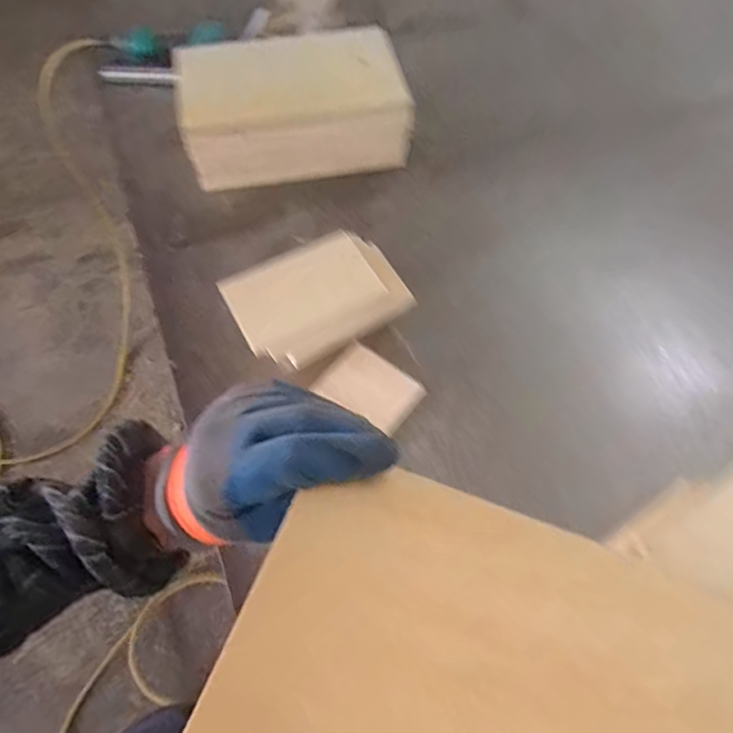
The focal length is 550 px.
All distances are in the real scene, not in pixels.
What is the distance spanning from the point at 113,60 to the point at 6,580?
104.9 cm

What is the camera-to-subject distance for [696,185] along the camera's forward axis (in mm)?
1033

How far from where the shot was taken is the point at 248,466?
0.287m

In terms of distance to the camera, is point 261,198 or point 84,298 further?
point 84,298

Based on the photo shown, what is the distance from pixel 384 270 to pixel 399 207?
0.979 feet

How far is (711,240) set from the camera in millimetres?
1027

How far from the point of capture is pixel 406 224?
0.951 meters

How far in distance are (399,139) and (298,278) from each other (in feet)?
1.292

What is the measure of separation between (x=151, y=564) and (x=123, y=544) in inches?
1.32

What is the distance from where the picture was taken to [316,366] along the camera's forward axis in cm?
79.3

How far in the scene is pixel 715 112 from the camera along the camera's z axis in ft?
3.240

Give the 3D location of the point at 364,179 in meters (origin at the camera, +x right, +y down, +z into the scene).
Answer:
(-0.004, -0.331, 0.982)

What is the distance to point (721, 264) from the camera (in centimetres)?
101.7

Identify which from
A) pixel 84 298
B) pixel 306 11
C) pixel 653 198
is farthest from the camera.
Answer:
pixel 84 298

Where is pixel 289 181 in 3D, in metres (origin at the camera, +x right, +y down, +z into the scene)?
(-0.131, -0.317, 0.950)

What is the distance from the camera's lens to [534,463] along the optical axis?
71.8 cm

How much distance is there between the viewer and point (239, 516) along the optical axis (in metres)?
0.304

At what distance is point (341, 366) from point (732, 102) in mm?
863

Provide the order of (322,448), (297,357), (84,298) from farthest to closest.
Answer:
1. (84,298)
2. (297,357)
3. (322,448)

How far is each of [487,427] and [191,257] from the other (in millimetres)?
533

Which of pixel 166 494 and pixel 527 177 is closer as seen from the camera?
pixel 166 494

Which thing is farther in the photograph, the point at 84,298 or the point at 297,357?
the point at 84,298

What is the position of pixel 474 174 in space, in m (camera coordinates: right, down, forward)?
(0.180, -0.321, 0.926)
